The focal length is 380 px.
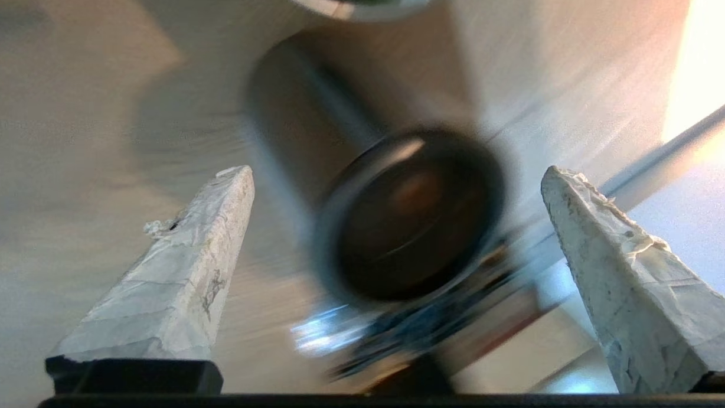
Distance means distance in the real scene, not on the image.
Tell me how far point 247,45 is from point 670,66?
0.916 m

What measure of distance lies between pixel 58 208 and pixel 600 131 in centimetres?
103.2

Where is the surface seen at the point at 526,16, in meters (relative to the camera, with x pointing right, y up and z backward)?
(0.271, 0.310, -0.621)

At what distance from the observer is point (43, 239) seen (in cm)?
53.3

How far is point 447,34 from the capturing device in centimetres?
58.4

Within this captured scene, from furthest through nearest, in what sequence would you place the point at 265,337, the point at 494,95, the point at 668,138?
the point at 668,138 → the point at 265,337 → the point at 494,95

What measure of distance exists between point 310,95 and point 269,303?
0.508m

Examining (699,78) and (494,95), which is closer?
(494,95)

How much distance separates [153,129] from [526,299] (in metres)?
1.032

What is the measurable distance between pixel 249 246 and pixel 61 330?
0.323 m

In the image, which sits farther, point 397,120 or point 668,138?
point 668,138

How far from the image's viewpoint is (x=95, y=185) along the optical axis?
0.518m

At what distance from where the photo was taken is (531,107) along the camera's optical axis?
73.5cm

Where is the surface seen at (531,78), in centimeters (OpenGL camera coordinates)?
(31.4, 23.2, -69.8)

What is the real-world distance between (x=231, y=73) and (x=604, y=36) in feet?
2.246

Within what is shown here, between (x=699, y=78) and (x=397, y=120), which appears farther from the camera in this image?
(x=699, y=78)

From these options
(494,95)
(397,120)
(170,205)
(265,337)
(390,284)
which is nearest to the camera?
(397,120)

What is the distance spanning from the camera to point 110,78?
0.453 meters

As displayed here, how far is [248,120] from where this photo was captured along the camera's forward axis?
49.9 centimetres

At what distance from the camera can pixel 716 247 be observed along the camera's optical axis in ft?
2.547

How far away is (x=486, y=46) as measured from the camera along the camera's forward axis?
2.041 feet

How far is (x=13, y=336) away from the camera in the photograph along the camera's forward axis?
601 mm

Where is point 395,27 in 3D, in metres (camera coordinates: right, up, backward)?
(0.048, 0.254, -0.546)
